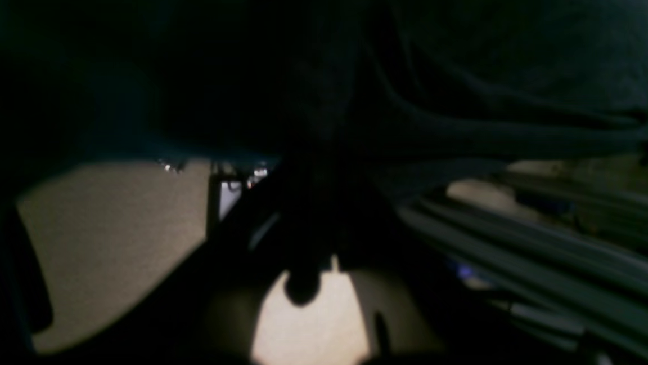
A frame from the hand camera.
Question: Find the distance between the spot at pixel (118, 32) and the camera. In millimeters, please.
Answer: 78 mm

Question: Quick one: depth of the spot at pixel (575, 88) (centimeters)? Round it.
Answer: 22 cm

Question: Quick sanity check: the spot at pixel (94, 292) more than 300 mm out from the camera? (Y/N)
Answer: Y

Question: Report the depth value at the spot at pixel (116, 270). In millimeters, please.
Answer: 772 mm

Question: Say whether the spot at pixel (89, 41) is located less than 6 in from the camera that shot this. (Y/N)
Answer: Y

